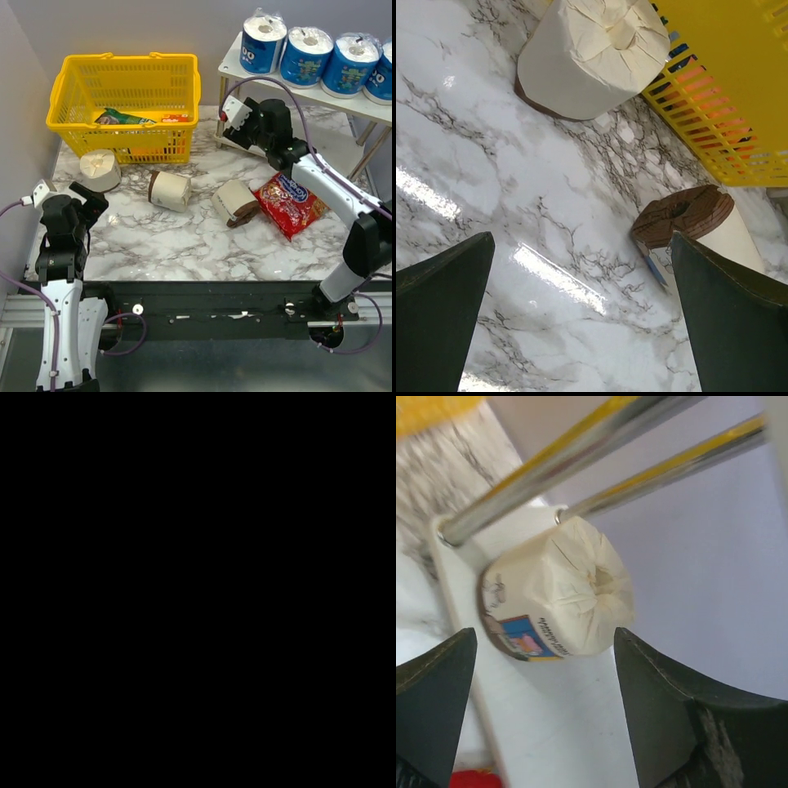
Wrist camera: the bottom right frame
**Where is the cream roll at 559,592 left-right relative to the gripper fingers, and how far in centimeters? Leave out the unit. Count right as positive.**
0.9

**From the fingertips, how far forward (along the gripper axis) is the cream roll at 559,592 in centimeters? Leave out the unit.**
7.8

